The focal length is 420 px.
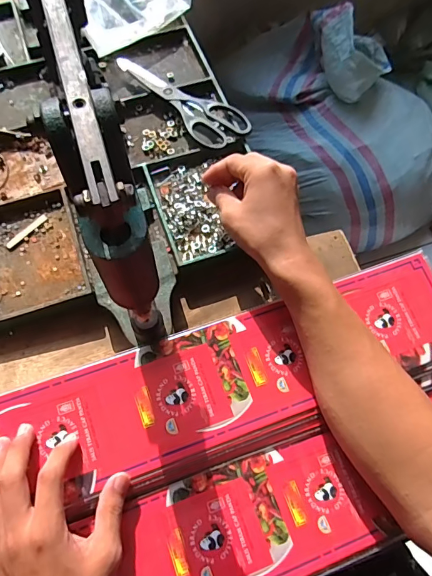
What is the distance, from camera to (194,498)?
0.371 metres

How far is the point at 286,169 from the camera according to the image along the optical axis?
0.398 meters

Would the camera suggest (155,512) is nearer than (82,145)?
No

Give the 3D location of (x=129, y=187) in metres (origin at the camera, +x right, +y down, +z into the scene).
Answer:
(-0.046, -0.053, 0.227)

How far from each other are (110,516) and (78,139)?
0.923ft

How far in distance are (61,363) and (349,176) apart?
94.0 centimetres

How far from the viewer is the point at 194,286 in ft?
1.542

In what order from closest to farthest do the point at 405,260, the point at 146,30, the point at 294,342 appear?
the point at 294,342
the point at 405,260
the point at 146,30

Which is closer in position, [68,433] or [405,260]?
[68,433]

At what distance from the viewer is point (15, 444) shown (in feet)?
1.126

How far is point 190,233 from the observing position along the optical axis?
483 millimetres

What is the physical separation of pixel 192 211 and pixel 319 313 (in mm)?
203

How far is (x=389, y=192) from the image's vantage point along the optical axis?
44.96 inches

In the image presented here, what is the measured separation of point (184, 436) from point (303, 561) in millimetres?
148

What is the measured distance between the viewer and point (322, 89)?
114.0 cm

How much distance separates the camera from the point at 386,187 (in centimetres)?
113.9

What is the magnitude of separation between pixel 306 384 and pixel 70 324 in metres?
0.249

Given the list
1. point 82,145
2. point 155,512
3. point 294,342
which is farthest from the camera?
point 294,342

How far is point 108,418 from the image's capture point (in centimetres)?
37.7

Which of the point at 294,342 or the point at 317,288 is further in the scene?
the point at 294,342

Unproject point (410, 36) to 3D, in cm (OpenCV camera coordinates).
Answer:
(63.2, -81.5, 144.0)

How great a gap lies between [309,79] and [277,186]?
0.909 metres

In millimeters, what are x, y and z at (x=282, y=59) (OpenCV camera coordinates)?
(182, -629, 1211)
